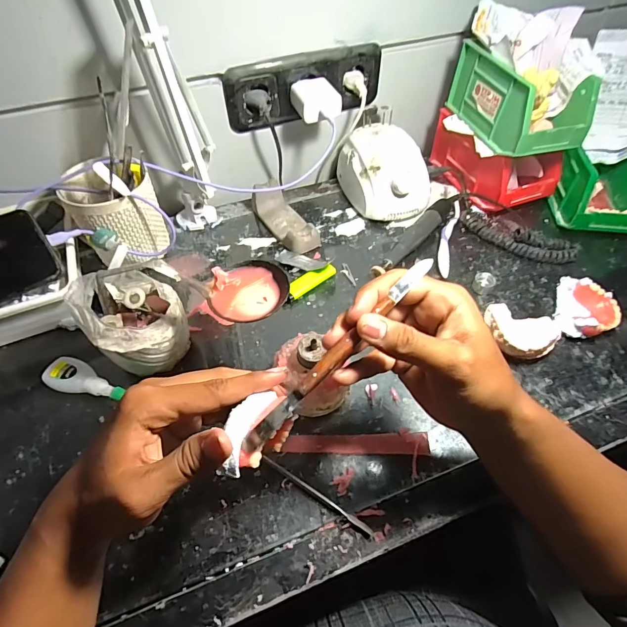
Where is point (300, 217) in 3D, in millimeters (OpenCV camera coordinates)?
(-18, -138, 560)

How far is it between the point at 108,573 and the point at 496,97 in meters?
0.64

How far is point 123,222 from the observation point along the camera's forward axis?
1.444ft

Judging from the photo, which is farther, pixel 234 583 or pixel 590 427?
pixel 590 427

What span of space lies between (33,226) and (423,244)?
0.45 meters

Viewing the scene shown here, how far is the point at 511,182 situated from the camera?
55.0 centimetres

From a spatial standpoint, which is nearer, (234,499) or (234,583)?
(234,583)

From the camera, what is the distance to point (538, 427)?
0.27 m

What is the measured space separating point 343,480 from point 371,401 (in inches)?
3.20

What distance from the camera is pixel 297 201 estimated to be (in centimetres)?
58.3

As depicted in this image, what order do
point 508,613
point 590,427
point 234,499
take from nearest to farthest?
1. point 234,499
2. point 590,427
3. point 508,613

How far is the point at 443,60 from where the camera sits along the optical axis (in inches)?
23.07

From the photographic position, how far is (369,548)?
1.038ft

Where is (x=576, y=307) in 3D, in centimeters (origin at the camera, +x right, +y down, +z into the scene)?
(29.8, -0.7, 44.2)

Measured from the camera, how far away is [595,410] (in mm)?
384

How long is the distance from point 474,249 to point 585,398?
0.22 metres

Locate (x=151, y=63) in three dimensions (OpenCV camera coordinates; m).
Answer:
(-0.159, -0.244, 0.382)

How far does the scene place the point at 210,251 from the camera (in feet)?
1.73

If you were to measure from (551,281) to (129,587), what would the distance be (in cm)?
53.4

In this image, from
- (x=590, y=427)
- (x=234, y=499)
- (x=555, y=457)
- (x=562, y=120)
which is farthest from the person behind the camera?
(x=562, y=120)

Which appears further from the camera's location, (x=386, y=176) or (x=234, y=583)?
(x=386, y=176)

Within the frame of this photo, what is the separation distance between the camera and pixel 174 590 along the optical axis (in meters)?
0.30

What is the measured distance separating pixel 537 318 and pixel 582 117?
258mm
